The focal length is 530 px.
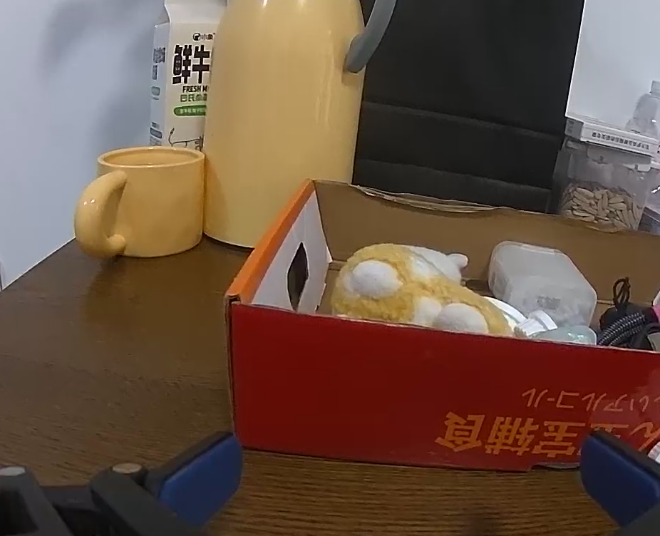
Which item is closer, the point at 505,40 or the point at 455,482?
the point at 455,482

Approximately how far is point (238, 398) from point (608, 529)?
0.539 ft

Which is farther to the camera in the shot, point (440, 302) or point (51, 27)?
point (51, 27)

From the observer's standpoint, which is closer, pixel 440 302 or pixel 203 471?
pixel 203 471

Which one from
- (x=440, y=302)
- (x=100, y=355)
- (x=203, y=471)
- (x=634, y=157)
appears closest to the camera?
(x=203, y=471)

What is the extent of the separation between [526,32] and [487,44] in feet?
0.145

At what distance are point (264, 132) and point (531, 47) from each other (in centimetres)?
30.3

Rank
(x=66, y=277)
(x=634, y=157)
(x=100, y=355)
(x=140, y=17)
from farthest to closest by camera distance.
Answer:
(x=140, y=17)
(x=634, y=157)
(x=66, y=277)
(x=100, y=355)

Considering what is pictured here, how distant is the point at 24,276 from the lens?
1.219ft

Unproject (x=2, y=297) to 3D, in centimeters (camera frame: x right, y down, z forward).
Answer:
(-24.2, 1.7, 33.7)

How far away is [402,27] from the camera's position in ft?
1.723

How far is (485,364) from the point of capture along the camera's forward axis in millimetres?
191

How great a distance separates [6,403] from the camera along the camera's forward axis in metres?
0.230

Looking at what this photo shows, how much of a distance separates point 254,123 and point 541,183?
32.1 centimetres

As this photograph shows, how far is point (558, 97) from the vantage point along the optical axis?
515 mm

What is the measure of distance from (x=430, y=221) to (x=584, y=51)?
0.402 metres

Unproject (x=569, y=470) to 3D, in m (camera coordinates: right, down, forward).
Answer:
(0.109, 0.094, 0.217)

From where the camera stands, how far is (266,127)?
42.0 cm

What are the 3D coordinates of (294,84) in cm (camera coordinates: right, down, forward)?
(-3.1, -14.6, 40.9)

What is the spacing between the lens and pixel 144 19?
640 millimetres

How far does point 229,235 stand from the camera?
0.453 metres

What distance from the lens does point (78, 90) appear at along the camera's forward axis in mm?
679
